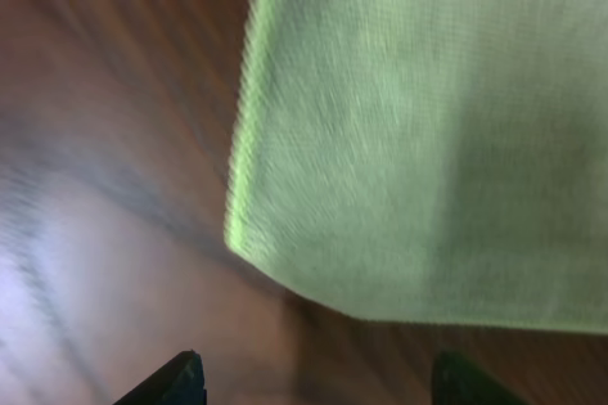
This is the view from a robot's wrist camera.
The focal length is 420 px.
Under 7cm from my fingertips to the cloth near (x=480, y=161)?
No
